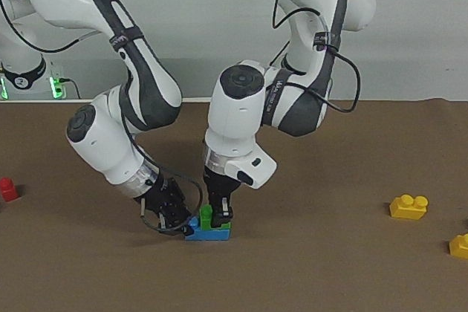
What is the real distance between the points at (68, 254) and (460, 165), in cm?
97.5
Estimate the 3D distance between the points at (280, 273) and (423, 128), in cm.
60.8
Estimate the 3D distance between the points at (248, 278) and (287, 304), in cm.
9.2
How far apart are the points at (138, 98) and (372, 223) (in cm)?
60.9
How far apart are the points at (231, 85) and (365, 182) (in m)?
0.564
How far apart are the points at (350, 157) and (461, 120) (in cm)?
35.7
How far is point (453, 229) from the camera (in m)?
1.023
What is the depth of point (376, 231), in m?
1.014
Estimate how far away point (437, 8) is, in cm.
176.8
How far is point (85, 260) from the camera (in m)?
0.965
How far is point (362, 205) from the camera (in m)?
1.054
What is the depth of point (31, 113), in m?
1.212
